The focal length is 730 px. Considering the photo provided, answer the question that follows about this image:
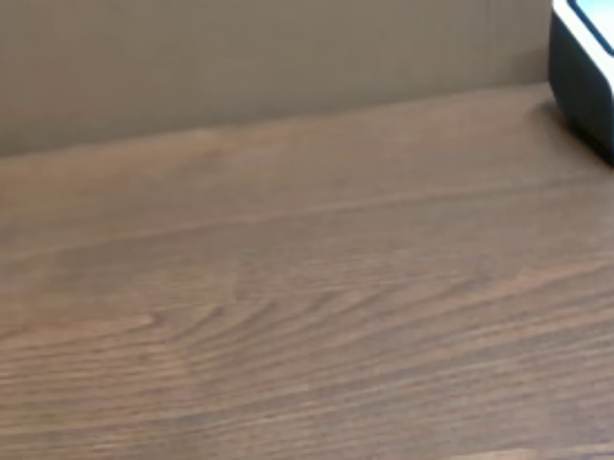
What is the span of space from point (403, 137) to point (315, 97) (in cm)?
10.2

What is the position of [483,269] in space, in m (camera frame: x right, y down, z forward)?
(0.096, 0.021, 0.412)

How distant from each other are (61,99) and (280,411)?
396 millimetres

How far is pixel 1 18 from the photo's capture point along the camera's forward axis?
1.874 ft

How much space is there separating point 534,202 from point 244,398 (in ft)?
0.76

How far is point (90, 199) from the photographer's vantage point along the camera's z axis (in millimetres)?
529

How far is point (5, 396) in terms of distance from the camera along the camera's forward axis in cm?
35.6

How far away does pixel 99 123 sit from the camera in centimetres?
62.4

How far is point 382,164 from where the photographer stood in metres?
0.53

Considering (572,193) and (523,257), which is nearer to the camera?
(523,257)

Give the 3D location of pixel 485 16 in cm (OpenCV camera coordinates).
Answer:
(14.3, -17.3, 59.9)

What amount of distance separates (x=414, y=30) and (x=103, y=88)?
0.26 m

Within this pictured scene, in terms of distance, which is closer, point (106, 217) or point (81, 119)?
point (106, 217)

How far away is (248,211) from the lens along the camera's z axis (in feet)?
1.61

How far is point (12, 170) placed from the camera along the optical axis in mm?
592

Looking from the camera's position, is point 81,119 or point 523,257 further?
point 81,119

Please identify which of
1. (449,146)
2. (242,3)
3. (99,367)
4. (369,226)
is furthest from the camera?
(242,3)

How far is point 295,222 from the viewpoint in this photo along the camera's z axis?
0.47m

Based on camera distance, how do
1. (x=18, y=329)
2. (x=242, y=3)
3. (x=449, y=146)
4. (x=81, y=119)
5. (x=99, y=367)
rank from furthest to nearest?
(x=81, y=119)
(x=242, y=3)
(x=449, y=146)
(x=18, y=329)
(x=99, y=367)

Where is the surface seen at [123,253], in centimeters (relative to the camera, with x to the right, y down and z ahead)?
(-11.9, 1.5, 46.2)

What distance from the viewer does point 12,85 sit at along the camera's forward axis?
1.974 feet

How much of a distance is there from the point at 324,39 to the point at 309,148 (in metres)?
0.10

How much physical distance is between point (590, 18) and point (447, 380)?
290 mm
